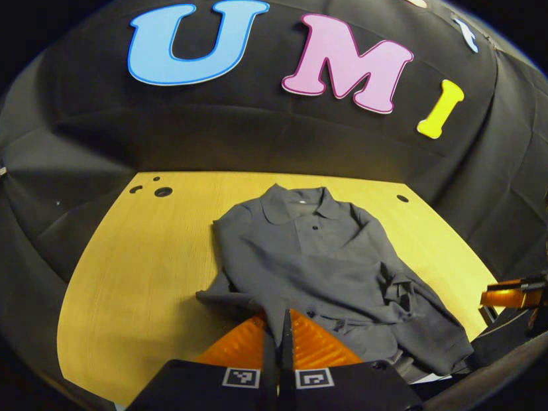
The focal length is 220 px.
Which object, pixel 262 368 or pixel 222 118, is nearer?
pixel 262 368

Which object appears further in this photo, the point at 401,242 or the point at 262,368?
the point at 401,242

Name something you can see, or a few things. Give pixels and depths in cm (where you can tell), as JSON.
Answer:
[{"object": "garment", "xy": [320, 268]}, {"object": "collar", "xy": [296, 201], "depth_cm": 59.7}, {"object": "table", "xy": [134, 268], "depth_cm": 31.9}]

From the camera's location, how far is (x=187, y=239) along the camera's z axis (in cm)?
40.9

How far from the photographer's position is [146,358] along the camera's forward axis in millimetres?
181

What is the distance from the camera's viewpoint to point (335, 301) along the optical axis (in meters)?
0.286

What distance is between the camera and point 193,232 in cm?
43.1

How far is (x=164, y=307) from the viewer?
0.877 feet

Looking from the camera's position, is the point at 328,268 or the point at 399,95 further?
the point at 399,95

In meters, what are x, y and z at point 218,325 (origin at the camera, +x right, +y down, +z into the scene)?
(-0.085, 0.201, 0.262)

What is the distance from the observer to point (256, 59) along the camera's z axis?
1.162 feet

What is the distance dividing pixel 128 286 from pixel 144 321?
0.270 feet

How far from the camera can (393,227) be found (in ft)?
1.834

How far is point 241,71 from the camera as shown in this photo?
37.9 cm

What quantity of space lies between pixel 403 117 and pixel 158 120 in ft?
2.274

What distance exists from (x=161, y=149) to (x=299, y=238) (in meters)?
0.473

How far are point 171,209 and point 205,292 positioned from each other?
0.966 ft

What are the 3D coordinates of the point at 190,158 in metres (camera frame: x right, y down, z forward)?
(-0.247, -0.162, 0.583)
